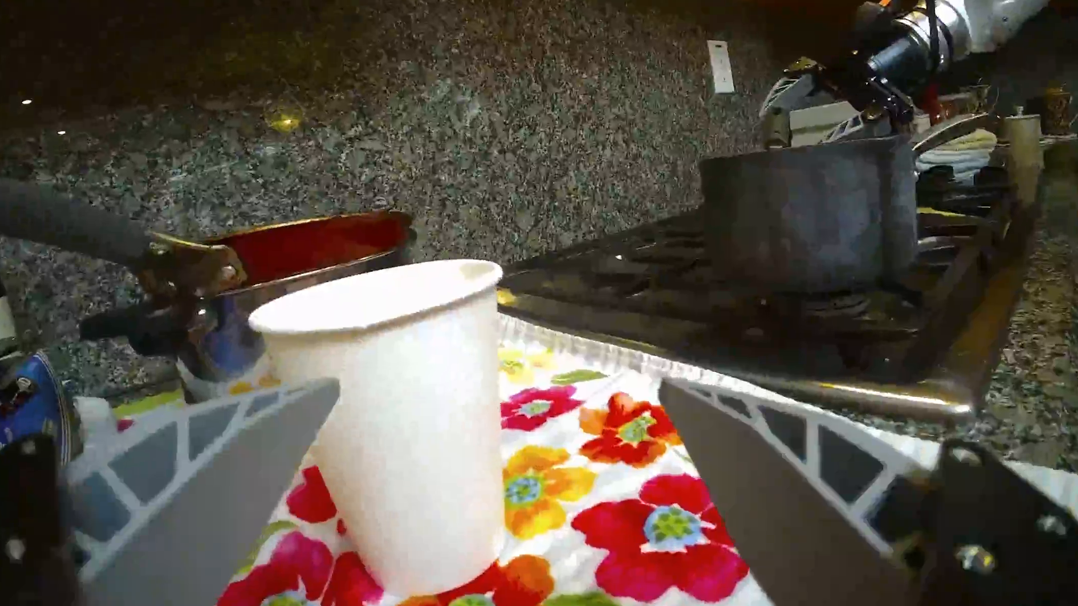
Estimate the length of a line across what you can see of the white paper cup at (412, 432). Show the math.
Real span ≈ 12.6 cm
Endpoints: (368, 272), (455, 586)
Apparent span = √((455 - 368)² + (586 - 272)²) = 326 px
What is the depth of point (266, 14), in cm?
53.9
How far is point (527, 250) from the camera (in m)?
0.746
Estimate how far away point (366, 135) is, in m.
0.608
